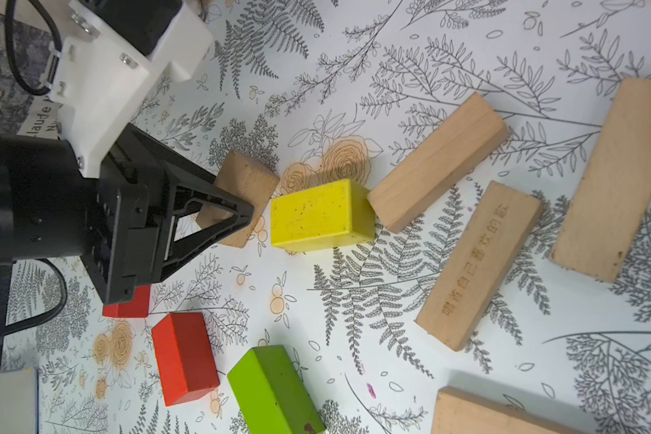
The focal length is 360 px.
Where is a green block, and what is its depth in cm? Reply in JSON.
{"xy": [277, 408], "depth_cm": 21.4}
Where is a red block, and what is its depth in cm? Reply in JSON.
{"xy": [186, 367], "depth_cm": 27.2}
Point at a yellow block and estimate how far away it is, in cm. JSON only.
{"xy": [320, 218], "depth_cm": 21.2}
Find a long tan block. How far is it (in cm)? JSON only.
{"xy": [642, 127], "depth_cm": 14.5}
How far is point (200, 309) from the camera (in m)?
0.308
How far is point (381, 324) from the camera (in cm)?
21.5
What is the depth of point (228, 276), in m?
0.294
